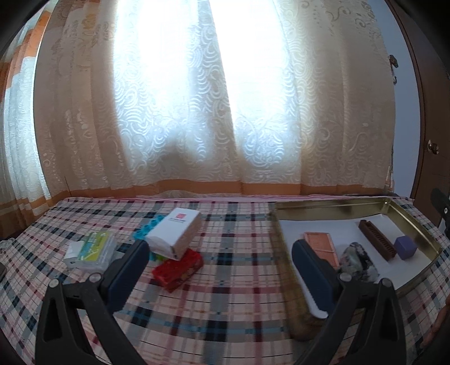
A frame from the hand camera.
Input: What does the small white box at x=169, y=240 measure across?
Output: approximately 0.047 meters
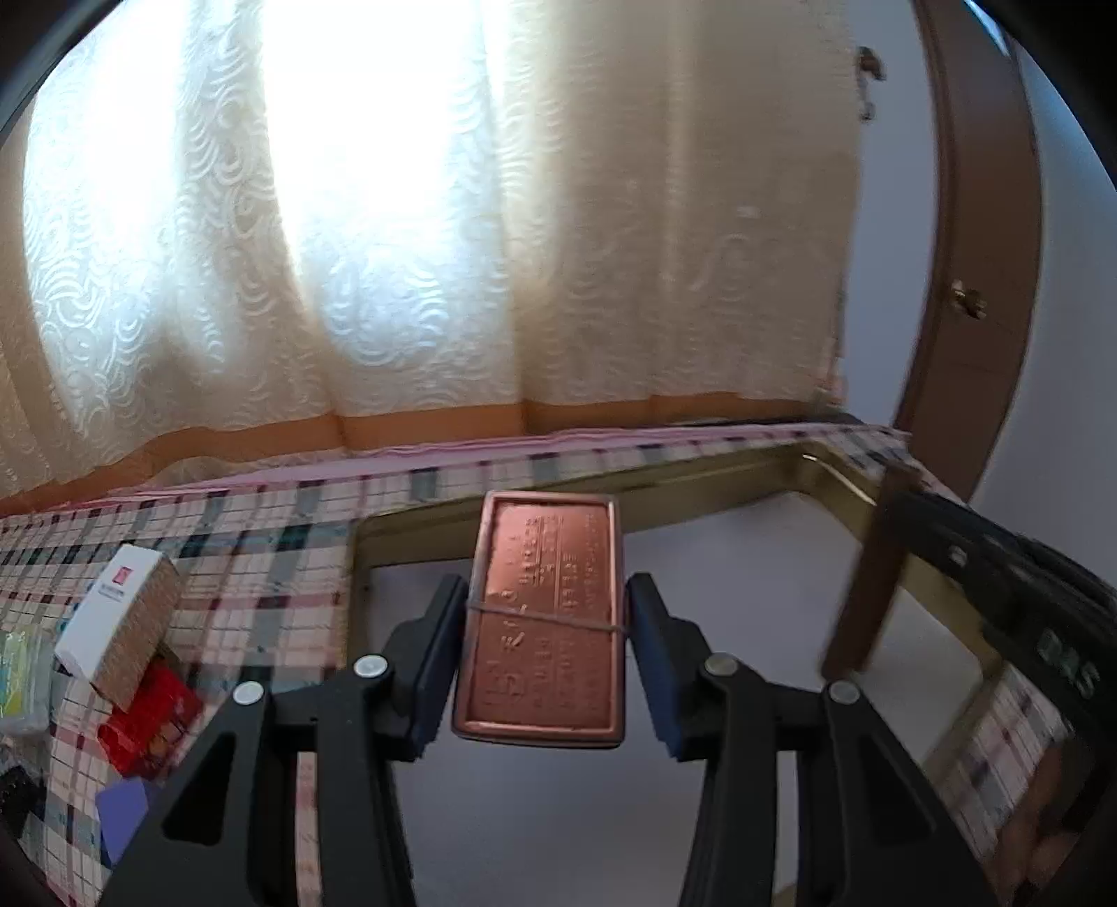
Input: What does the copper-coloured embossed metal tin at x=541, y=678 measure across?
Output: approximately 0.040 meters
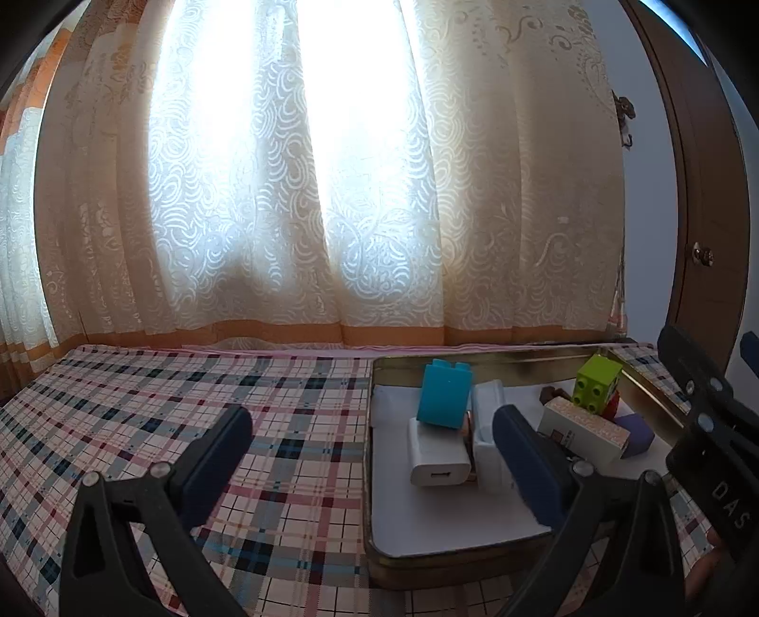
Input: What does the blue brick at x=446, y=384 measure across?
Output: approximately 0.031 meters
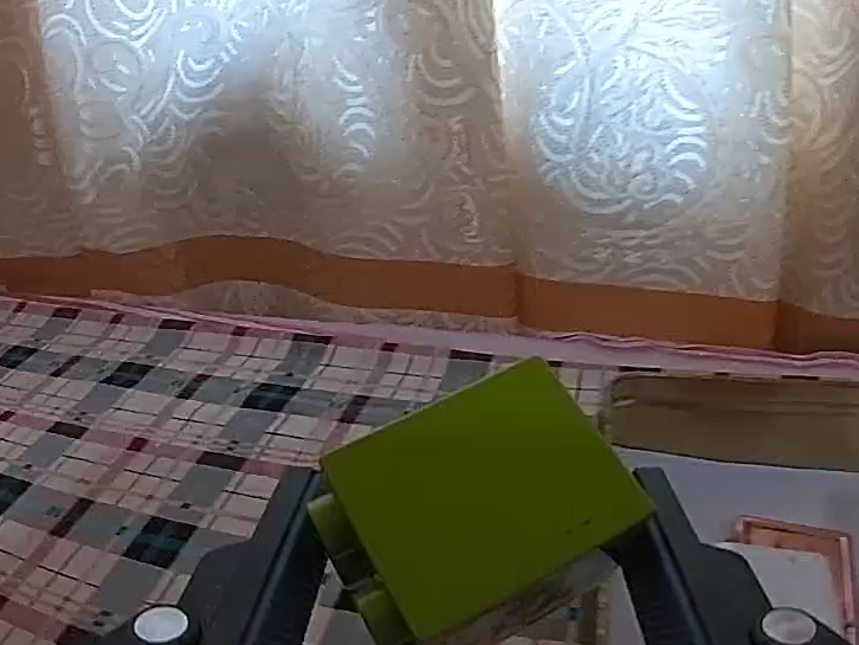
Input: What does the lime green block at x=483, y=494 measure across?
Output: approximately 0.042 meters
